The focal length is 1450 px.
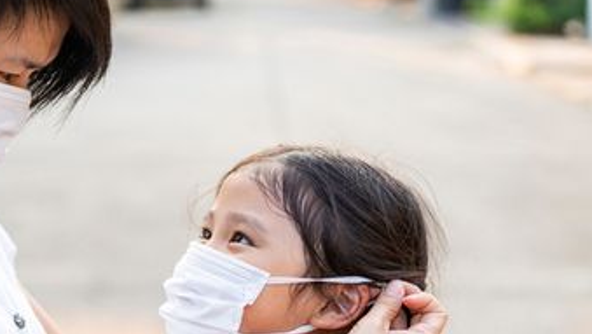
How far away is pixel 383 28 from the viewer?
27115 millimetres

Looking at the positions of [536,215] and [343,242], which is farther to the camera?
[536,215]

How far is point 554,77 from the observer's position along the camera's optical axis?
16996 mm

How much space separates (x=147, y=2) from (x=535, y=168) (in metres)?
25.6

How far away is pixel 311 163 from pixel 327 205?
2.5 inches

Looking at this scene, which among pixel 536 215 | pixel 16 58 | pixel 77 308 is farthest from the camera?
pixel 536 215

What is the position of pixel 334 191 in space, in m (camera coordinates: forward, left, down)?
(1.92, -0.05, 0.03)

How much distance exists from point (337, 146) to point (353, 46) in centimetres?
2039

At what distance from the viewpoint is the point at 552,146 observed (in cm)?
1178

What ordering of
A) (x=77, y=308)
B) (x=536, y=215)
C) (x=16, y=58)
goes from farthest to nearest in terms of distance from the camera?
(x=536, y=215)
(x=77, y=308)
(x=16, y=58)

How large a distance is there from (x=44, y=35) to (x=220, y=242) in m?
0.41

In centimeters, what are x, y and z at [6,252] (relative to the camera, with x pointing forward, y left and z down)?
(201, 41, 12)

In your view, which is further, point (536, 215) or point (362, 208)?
point (536, 215)

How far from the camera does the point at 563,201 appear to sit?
9.21 m

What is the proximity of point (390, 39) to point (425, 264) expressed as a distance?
22.4 metres

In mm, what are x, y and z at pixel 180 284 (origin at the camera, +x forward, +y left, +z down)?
(1954, 156, 158)

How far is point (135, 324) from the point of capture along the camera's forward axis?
612 centimetres

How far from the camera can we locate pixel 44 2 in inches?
64.8

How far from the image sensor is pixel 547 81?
17.1 metres

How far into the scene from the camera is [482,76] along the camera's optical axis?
59.5 feet

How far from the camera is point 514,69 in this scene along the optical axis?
18.7 m

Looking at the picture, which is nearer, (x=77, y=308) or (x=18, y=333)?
(x=18, y=333)

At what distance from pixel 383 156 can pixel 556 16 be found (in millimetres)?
21521
